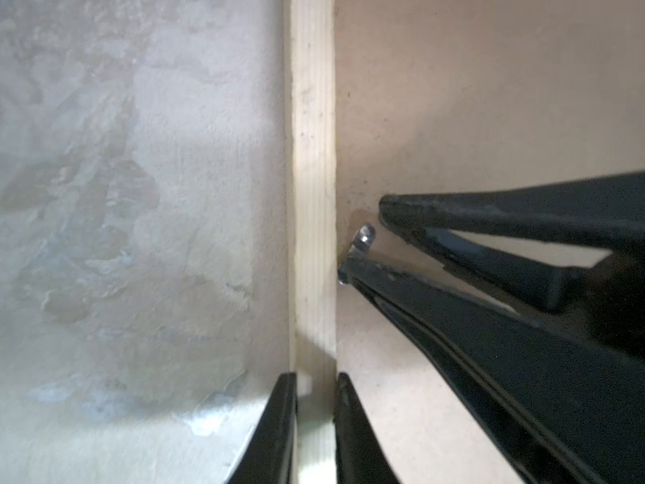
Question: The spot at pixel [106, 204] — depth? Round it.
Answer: 9 cm

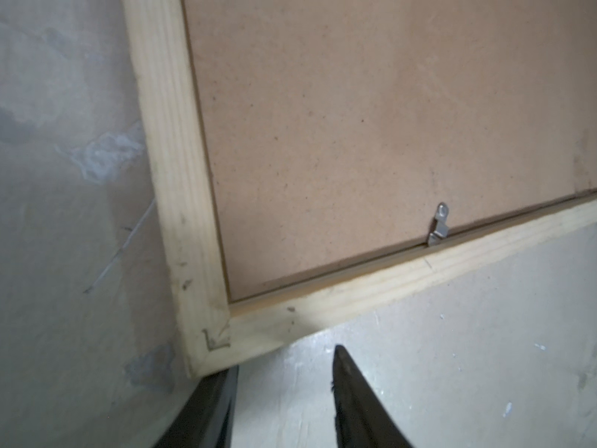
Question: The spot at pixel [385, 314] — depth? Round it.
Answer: 13 cm

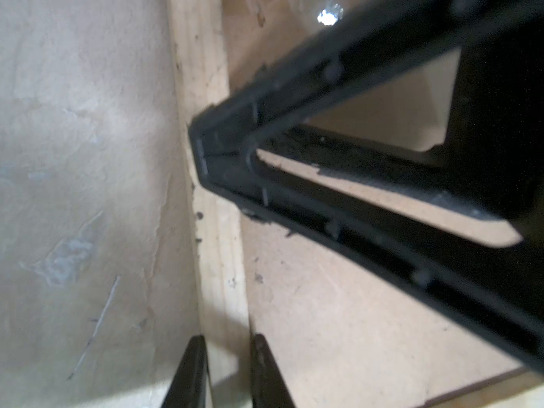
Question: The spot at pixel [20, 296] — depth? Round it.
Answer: 8 cm

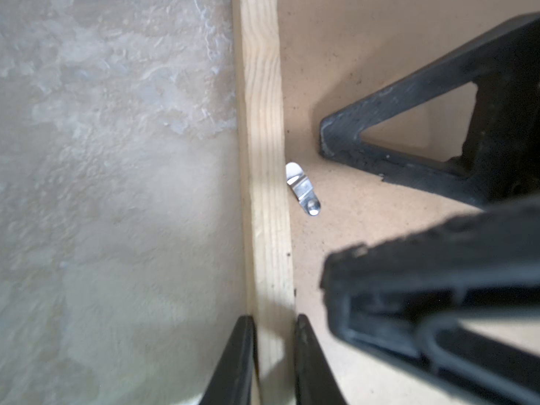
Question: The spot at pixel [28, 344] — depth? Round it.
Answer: 9 cm

